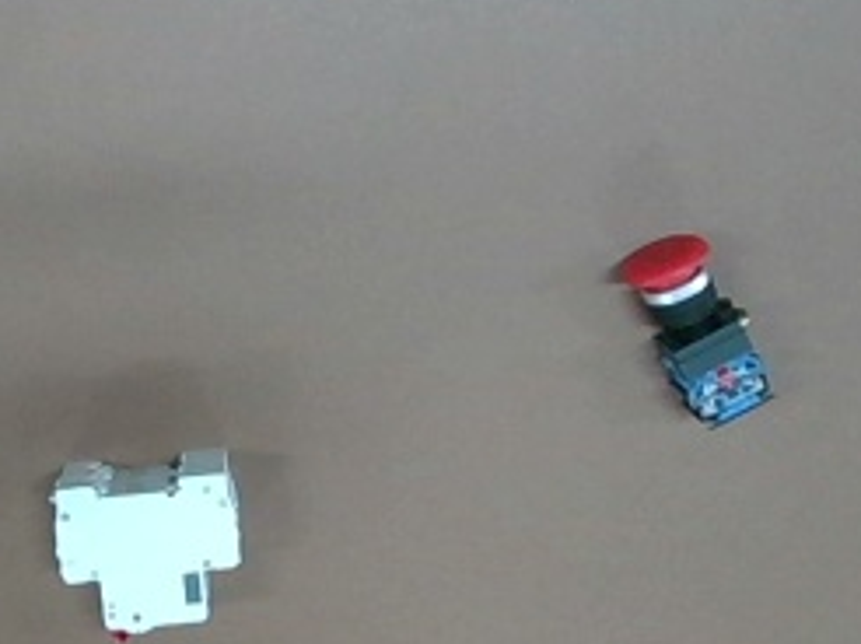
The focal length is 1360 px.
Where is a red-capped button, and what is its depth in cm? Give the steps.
Position in the image: (670, 260)
Edge pixels: (621, 279), (707, 250)
Size in pixels = sqrt((707 - 621)^2 + (279 - 250)^2) = 91 px
True size ≈ 3.8 cm
Depth = focal length * true size / size in pixels = 1360 * 3.8 / 91 = 56.8 cm
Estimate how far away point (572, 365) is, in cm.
60.6
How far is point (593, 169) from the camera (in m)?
0.59
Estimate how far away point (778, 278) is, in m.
0.60
